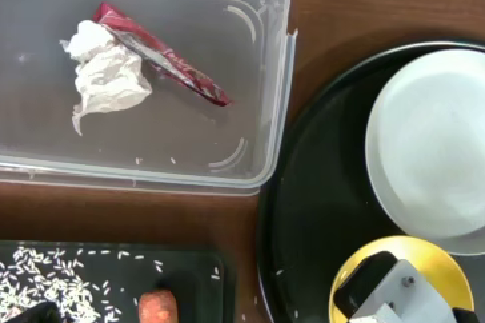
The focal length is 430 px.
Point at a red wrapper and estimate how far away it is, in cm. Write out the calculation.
Position in the image: (136, 38)
Edges: (97, 9), (224, 104)
Apparent size = sqrt((224 - 97)^2 + (104 - 9)^2) = 159 px
Physical size: about 13.1 cm
Distance = focal length * physical size / apparent size = 430 * 13.1 / 159 = 35.4 cm
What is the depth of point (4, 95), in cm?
36.6
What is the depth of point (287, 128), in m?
0.39
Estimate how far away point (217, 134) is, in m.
0.38
